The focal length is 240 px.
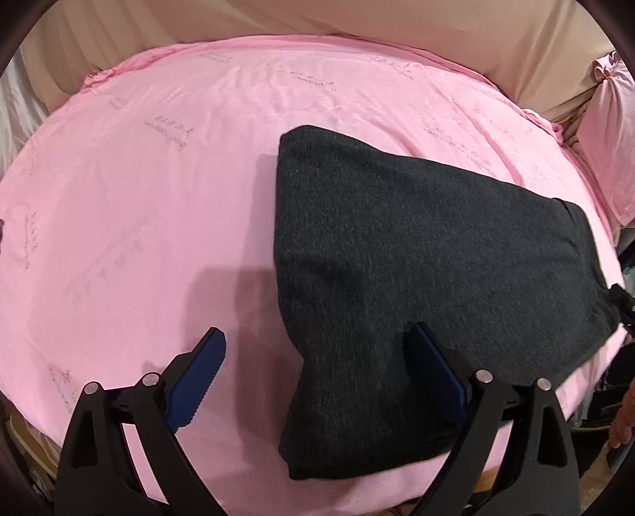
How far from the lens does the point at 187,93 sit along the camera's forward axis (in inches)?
10.37

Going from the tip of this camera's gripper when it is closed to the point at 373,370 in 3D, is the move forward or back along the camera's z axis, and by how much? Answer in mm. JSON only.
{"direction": "back", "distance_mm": 35}

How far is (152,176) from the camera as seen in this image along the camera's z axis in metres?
0.181

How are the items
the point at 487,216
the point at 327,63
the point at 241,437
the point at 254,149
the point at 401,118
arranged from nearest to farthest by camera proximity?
the point at 241,437
the point at 487,216
the point at 254,149
the point at 401,118
the point at 327,63

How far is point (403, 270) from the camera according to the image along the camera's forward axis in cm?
12.0

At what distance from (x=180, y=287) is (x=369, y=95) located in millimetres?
330

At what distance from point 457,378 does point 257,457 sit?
10.9 cm

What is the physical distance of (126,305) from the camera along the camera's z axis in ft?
0.419

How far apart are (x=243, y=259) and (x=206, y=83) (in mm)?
324

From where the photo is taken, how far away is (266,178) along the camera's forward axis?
0.187 m

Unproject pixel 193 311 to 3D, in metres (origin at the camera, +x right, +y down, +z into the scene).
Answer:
(-0.074, 0.031, 0.133)

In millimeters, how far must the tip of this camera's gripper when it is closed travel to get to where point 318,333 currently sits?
26

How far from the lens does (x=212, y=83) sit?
279 mm

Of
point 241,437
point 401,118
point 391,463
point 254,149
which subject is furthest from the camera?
point 401,118

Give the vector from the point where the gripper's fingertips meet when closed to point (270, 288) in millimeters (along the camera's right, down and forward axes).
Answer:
(-27, -17, 15)

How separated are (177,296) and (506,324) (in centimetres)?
20.1

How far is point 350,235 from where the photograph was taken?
129 mm

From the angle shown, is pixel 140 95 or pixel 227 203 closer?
pixel 227 203

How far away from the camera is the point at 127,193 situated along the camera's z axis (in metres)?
0.170

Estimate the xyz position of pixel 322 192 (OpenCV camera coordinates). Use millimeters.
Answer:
(4, -40, 144)

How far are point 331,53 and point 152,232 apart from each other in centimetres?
48.2

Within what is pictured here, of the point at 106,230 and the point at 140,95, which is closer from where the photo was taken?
the point at 106,230

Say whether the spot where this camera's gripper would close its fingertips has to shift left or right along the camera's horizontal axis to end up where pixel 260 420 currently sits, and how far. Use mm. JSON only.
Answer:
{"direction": "left", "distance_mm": 30}

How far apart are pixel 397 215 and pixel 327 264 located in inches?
2.09

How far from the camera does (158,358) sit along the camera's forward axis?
117 millimetres

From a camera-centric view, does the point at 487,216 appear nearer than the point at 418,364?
No

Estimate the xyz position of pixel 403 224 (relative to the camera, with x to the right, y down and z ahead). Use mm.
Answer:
(51, -21, 135)
